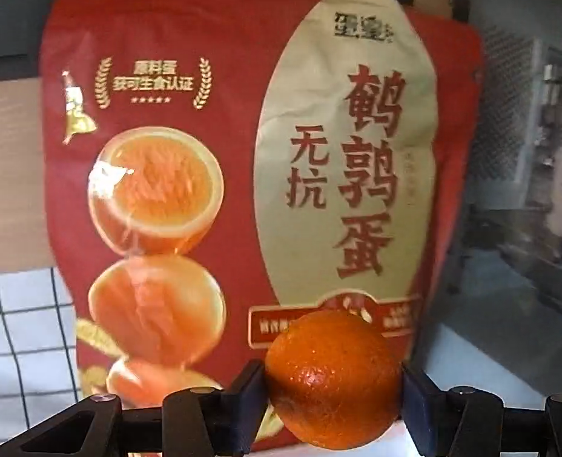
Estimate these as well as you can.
**Question:** What distance separates the tangerine at (332, 382) from the camera? Report lengths in centimetres. Round it. Leave out the unit.
**Answer:** 12

**Question:** Which lies at the greater depth: pixel (206, 373) or pixel (109, 437)?
**Answer:** pixel (206, 373)

**Question:** Estimate how far from the lens pixel (322, 333) is. Report lengths in centimetres. Round it. Leave out the unit.
**Answer:** 13

**Question:** Camera distance of pixel (234, 199)? Report lengths in centimetres. Round it. Leave out the unit.
**Answer:** 24

